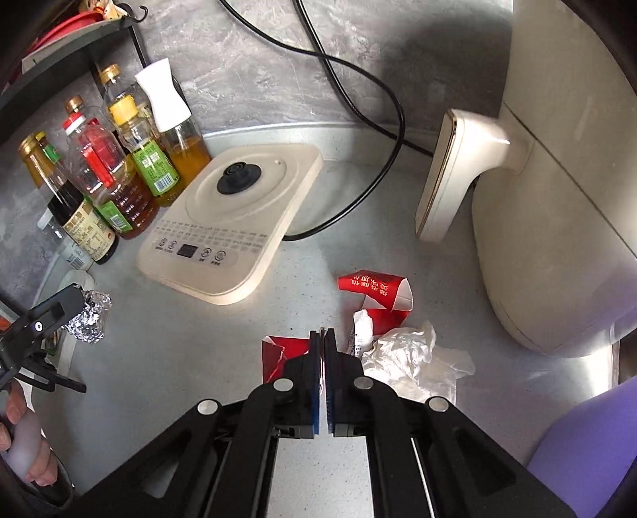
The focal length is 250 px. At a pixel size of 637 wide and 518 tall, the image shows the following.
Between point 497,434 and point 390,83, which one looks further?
point 390,83

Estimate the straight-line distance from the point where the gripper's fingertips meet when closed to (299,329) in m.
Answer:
0.061

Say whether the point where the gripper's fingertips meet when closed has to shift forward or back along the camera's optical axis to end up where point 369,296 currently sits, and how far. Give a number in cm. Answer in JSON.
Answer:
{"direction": "forward", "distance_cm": 5.5}

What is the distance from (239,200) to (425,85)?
0.803 feet

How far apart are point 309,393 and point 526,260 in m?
0.149

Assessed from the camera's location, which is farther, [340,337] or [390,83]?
[390,83]

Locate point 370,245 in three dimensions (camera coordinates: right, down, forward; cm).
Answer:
(4.8, -2.6, 22.2)

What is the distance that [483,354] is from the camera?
15.2 cm

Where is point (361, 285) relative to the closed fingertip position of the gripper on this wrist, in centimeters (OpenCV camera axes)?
(3.1, -2.8, 4.9)

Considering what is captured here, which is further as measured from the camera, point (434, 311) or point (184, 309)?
point (184, 309)

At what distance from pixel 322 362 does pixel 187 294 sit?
185 mm

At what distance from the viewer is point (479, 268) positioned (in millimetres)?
190

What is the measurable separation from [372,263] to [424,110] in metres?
0.197

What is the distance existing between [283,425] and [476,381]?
155 mm

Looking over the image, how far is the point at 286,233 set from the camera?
0.795 feet

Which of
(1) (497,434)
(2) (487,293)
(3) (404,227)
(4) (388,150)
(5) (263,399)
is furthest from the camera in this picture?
(4) (388,150)

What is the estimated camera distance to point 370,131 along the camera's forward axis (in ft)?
0.840

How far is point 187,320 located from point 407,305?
7.54 inches

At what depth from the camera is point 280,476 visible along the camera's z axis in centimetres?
12.7

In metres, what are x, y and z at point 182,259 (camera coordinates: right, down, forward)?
(-0.130, -0.013, 0.210)

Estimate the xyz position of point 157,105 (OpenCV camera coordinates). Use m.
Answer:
(-0.208, -0.216, 0.207)

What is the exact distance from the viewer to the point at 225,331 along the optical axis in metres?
0.195

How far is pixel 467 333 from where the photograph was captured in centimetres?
16.4

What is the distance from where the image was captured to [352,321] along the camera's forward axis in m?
0.186

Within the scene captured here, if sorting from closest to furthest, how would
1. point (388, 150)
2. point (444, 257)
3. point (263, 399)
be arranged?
point (263, 399)
point (444, 257)
point (388, 150)

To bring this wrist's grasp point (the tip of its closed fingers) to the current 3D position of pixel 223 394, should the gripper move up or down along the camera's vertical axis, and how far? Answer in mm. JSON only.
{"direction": "down", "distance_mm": 59}

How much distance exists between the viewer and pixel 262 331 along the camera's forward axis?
0.191m
